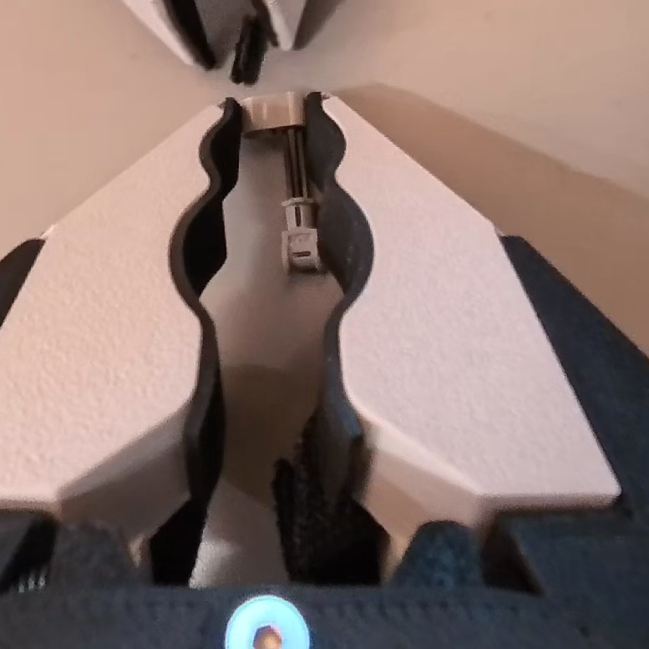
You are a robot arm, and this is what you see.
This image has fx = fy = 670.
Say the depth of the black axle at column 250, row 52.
approx. 14.5 cm
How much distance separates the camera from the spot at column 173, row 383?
approx. 7.6 cm
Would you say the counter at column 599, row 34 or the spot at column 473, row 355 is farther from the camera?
the counter at column 599, row 34
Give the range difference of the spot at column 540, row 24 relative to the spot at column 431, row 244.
approx. 4.6 cm
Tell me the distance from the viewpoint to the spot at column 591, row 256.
approx. 14.0 cm
